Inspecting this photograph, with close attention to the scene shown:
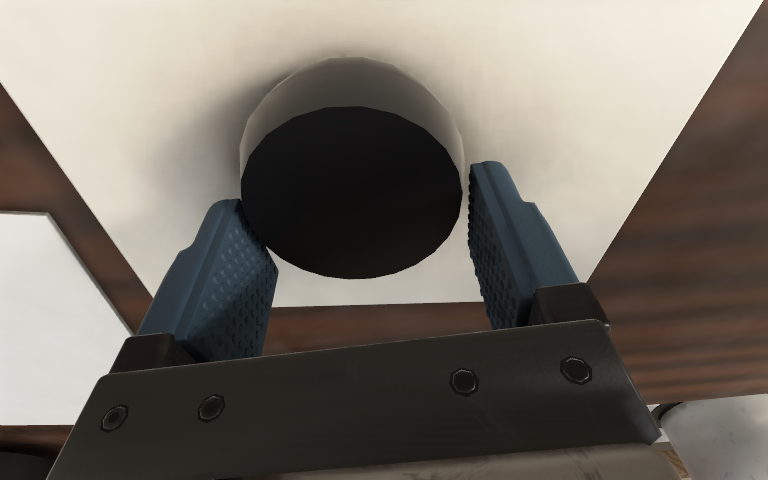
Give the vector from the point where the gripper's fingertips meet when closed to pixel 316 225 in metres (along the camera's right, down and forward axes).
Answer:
(-0.014, 0.001, -0.015)

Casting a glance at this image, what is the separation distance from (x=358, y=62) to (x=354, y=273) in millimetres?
69

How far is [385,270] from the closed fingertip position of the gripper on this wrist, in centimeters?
1.9

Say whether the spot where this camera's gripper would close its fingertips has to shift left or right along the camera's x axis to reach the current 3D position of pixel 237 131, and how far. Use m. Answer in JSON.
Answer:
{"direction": "left", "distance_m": 0.041}

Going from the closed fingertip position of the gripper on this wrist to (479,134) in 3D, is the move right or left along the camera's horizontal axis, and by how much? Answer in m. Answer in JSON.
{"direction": "right", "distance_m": 0.040}

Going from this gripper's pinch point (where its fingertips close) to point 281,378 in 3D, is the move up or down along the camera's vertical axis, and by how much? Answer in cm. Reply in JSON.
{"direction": "down", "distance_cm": 3.0}

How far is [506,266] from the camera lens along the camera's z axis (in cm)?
8.6

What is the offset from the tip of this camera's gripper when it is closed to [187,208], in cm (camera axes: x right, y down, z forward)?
(-6.9, -0.6, 1.3)

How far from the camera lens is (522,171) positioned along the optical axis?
13.9 cm

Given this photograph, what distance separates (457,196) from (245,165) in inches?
2.39

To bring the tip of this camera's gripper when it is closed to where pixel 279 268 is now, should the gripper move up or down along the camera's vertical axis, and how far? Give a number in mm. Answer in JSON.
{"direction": "down", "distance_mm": 19}

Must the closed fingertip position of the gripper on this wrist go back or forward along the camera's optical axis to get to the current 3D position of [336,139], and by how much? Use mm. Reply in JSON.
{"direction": "back", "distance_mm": 36}

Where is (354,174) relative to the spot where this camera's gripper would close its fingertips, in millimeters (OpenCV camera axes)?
(-1, -12, -28)

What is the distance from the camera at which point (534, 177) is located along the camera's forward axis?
0.462 ft

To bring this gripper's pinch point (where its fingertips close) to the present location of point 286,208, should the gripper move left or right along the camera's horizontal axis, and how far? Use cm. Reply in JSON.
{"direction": "left", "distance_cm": 2.2}

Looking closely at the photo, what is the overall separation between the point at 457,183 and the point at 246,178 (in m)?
0.06

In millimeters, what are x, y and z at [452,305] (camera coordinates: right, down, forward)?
(41, 39, 219)

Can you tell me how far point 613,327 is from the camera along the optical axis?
0.800 ft

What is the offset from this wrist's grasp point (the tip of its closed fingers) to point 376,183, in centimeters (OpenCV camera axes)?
(0.5, -1.0, -2.5)

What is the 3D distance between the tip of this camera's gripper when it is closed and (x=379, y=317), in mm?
107
